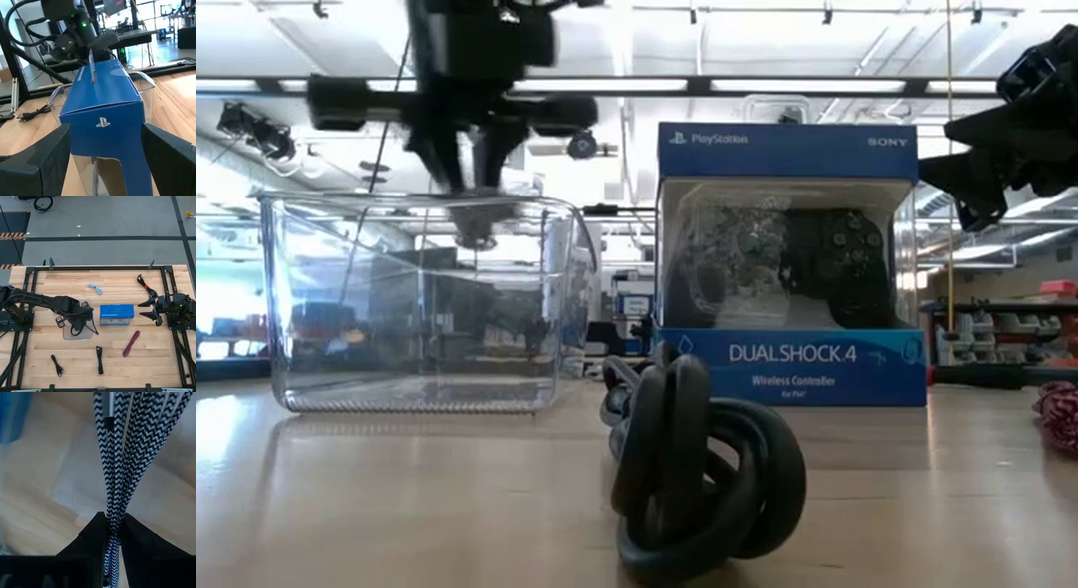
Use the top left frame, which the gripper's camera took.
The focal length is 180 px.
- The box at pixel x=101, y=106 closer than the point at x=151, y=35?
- Yes
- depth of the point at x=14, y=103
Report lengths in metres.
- Roughly 0.679 metres from the viewpoint.
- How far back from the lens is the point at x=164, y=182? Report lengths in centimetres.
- 8.1 centimetres or so.
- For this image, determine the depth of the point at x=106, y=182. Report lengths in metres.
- About 0.167 metres.
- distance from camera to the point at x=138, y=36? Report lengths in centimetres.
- Around 105.5 centimetres.
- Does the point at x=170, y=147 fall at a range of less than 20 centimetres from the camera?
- Yes
